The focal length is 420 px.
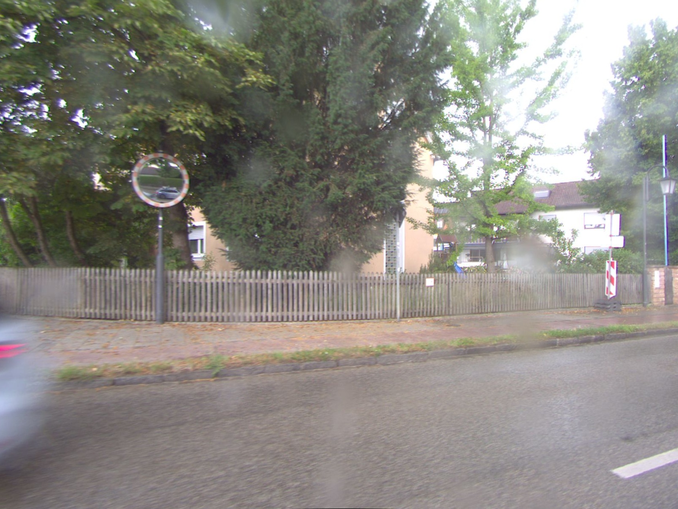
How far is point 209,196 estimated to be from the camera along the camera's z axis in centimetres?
831

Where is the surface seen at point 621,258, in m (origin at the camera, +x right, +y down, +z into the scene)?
(9.84, 0.15, 14.35)

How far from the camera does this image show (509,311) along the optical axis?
10909 millimetres

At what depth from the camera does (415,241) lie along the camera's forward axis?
21.3 meters

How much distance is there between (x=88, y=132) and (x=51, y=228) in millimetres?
4697

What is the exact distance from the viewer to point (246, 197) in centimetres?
829

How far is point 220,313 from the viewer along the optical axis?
8317mm

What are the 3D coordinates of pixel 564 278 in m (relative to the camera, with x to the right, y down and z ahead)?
(6.72, 0.67, 12.31)

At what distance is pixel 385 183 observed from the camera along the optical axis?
875cm

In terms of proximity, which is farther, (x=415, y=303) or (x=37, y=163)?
(x=415, y=303)

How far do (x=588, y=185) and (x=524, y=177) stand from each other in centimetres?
1451

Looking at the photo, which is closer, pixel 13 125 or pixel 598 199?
pixel 13 125

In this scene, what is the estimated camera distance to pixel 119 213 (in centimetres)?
961

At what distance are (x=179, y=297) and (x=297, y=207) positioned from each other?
11.1ft

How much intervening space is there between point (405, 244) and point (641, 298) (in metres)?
9.68

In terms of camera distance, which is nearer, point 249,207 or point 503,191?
point 249,207

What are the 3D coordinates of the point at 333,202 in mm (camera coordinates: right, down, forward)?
(-108, -1036, 8719)

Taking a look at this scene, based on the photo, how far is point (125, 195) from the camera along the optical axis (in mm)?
7996

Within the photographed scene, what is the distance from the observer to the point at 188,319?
820 centimetres

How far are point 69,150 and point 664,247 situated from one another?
22.7m

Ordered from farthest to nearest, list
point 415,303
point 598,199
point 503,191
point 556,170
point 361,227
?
point 598,199 → point 503,191 → point 556,170 → point 415,303 → point 361,227

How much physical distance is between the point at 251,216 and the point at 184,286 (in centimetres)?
248

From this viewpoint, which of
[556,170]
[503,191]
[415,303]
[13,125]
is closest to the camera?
[13,125]
